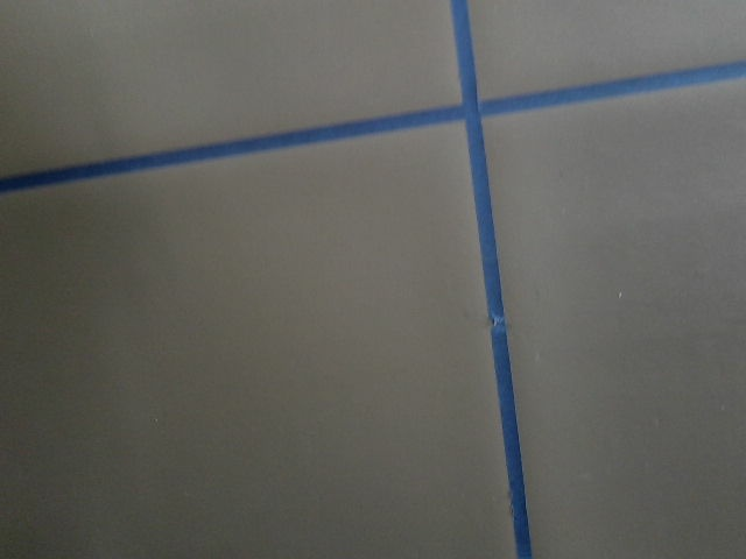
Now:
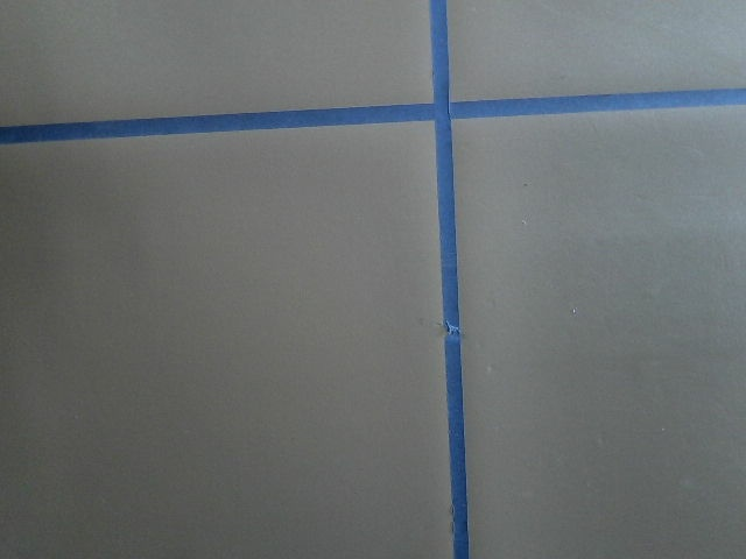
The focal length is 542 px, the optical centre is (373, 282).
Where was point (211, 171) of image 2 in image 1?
[259, 190]
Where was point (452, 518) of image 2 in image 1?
[511, 502]
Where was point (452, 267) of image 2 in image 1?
[493, 261]
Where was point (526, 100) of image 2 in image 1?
[556, 91]
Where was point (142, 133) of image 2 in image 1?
[195, 160]
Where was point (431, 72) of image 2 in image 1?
[459, 74]
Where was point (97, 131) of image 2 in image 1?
[155, 162]
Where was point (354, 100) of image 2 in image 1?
[386, 109]
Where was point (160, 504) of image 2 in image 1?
[238, 496]
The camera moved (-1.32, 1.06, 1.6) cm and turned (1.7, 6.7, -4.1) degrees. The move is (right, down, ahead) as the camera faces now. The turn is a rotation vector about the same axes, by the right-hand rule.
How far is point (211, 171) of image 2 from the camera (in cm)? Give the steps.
Match in image 1: (259, 190)
Lens distortion: small
Corrected for the turn = (259, 190) rotated by (-1.7, -6.7, 4.1) degrees = (198, 193)
Parallax in y = 193 - 171 = 22 px
Pixels from centre = 193 - 282 = -89 px
Depth = (focal length * move down - pixels from centre * move ahead) / parallax = (542 * 1.06 - (-89) * 1.6) / 22 = (574.52 - (-142.4)) / 22 = 716.92 / 22 = 32.6 cm
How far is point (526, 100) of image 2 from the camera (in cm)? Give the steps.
Match in image 1: (556, 91)
Lens distortion: small
Corrected for the turn = (556, 91) rotated by (-1.7, -6.7, 4.1) degrees = (498, 126)
Parallax in x = 498 - 526 = -28 px
Pixels from centre = 498 - 373 = 125 px
Depth = (focal length * move right - pixels from centre * move ahead) / parallax = (542 * (-1.32) - 125 * 1.6) / (-28) = (-715.44 - 200) / (-28) = -915.44 / (-28) = 32.7 cm
